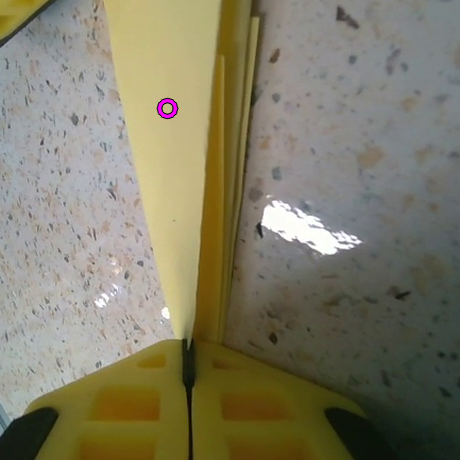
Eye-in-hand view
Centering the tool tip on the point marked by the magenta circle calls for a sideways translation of 0.005 metres left.
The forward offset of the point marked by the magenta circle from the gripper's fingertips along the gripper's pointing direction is 0.013 metres.
